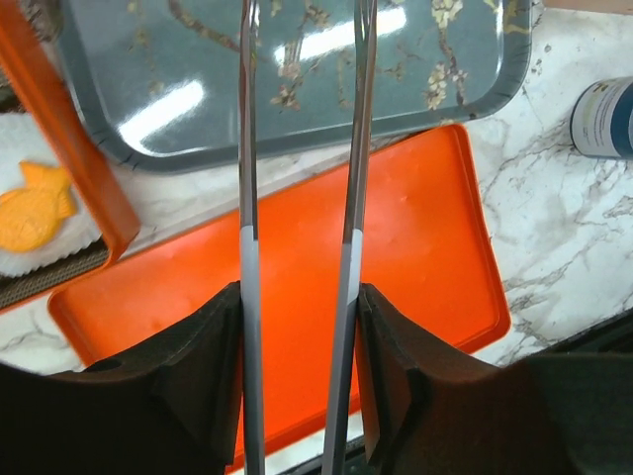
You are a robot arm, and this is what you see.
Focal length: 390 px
With the gripper as reference, the orange cookie sits to the left.
With the gripper as reference, the orange lid seen at (x=427, y=252) sits to the right.
